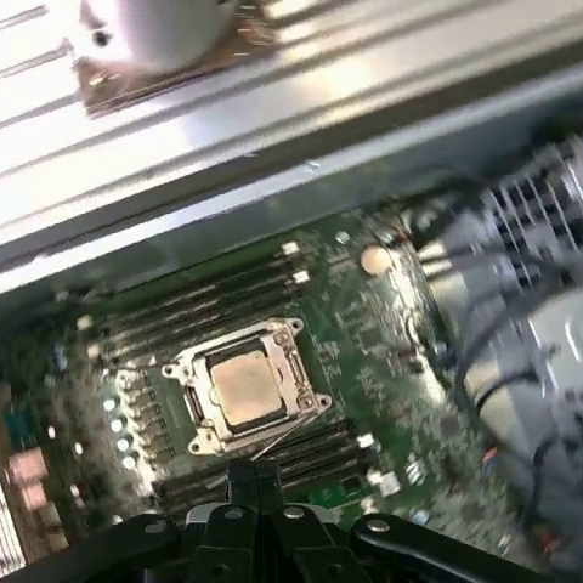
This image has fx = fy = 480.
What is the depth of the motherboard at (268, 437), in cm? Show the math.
True size ≈ 27.6 cm
Edges: (55, 504), (443, 383)
Apparent size = √((443 − 55)² + (504 − 383)²) = 406 px
Distance from the camera = focal length × true size / apparent size = 480 × 27.6 / 406 = 32.6 cm
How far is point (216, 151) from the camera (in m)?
0.372
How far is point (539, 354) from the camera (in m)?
0.251
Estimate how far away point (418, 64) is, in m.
0.368
